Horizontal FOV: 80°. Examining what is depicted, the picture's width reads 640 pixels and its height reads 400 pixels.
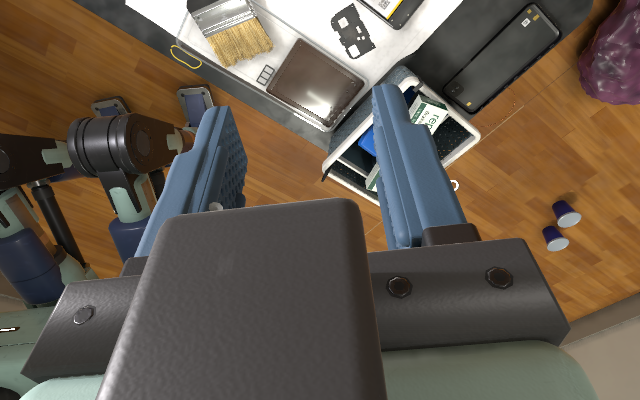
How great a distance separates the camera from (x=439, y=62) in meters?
0.55

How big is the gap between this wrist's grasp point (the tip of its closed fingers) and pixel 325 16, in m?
0.41

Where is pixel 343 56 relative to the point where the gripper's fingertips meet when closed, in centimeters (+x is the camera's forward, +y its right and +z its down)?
(38.4, 3.9, -17.4)

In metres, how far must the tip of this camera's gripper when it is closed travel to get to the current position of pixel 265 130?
0.80

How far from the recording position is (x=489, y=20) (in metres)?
0.51

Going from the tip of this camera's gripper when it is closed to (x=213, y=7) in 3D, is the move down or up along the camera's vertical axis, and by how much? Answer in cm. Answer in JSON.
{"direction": "up", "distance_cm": 20.8}

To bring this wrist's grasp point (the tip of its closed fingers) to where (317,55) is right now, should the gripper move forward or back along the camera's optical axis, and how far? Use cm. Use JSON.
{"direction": "forward", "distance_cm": 37.5}

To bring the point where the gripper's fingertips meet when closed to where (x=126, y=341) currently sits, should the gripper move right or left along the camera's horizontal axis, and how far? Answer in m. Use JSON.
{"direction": "left", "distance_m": 0.017}

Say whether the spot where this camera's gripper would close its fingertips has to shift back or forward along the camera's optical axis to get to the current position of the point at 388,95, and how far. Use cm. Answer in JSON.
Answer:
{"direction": "back", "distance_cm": 2.0}

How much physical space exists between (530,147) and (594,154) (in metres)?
0.18

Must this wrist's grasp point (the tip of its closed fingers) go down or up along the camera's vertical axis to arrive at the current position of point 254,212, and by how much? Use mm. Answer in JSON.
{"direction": "down", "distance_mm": 32}

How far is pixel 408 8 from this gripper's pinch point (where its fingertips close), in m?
0.42

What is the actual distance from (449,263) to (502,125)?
0.98m

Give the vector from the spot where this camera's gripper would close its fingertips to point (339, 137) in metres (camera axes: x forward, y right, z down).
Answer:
(0.441, 0.037, -0.068)

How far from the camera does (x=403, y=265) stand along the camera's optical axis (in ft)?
0.24

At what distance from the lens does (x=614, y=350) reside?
148.4 cm

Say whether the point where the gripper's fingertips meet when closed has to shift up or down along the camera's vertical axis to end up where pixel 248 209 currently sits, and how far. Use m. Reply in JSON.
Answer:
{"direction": "down", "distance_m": 0.032}

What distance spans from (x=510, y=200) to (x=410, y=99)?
28.49 inches

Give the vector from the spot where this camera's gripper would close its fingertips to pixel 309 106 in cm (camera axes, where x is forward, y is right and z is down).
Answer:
(43.0, -1.0, -11.4)

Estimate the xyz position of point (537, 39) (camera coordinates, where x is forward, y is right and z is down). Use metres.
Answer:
(0.530, 0.305, -0.225)
